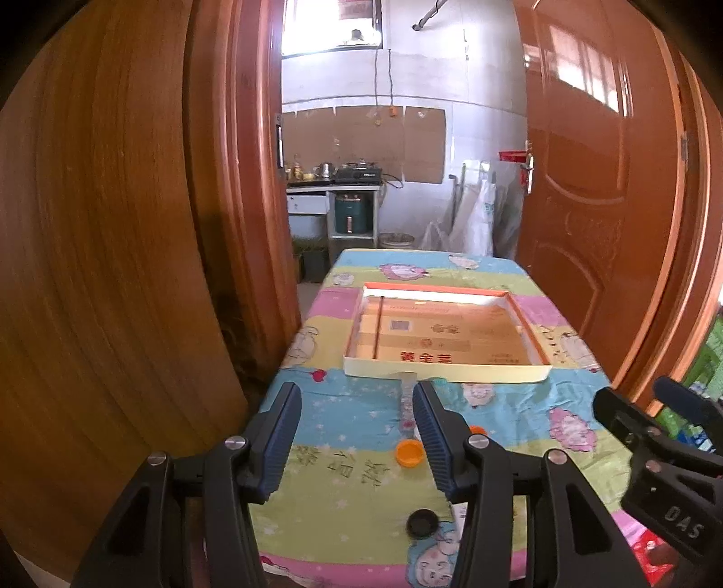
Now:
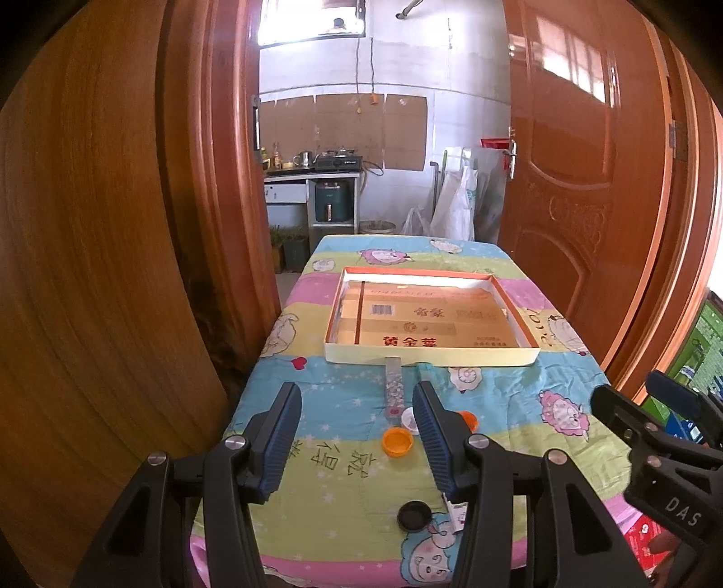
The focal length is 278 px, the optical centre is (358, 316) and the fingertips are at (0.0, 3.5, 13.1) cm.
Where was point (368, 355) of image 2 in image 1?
[386, 370]
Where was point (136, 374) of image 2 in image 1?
[163, 380]
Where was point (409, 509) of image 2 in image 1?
[418, 517]
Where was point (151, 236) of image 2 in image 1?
[180, 249]
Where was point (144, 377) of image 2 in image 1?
[171, 383]
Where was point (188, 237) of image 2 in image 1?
[214, 250]
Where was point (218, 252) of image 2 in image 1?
[243, 265]
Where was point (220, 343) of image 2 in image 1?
[243, 355]
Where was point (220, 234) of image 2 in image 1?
[245, 248]
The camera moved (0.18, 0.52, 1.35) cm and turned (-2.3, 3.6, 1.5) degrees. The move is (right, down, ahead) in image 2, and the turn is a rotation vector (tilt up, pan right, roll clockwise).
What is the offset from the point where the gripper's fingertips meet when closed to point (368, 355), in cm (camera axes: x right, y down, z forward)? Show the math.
Match in image 1: (386, 370)
Lens distortion: small
Without the rotation = (386, 370) rotated by (2.3, -3.6, -1.5) degrees = (370, 358)
Parallax in y = 358 − 355 = 3 px, too small to triangulate
Depth by eye ≈ 34.4 cm
Right of the camera = (x − centre x) × depth / focal length = (368 − 358) × 34.4 / 278 = 1.2 cm
Down from the camera = (y − centre y) × depth / focal length = (355 − 316) × 34.4 / 278 = 4.8 cm
Offset = (right, down, depth) − fingertips = (1.2, 4.8, 34.4) − (0.0, 3.5, 13.1) = (1.2, 1.3, 21.3) cm
Between the fingers? no
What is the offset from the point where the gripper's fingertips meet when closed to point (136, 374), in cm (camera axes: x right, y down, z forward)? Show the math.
Match in image 1: (163, 380)
Lens distortion: too large to triangulate
Depth by eye ≈ 16.0 cm
Right of the camera ≈ -17.2 cm
Down from the camera ≈ 4.5 cm
Offset = (right, down, depth) − fingertips = (-17.2, 4.5, 16.0) − (0.0, 3.5, 13.1) = (-17.2, 1.0, 2.9) cm
Between the fingers? no
